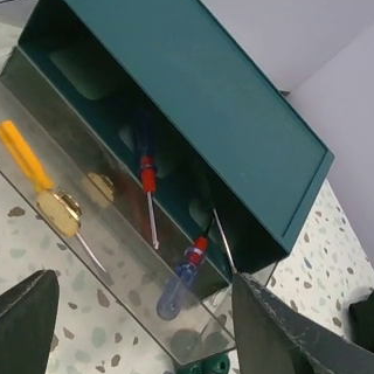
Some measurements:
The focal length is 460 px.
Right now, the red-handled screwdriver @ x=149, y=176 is 11.8 inches from the gripper tips.
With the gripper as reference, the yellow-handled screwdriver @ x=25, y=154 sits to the left.
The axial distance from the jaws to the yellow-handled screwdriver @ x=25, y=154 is 7.1 inches.
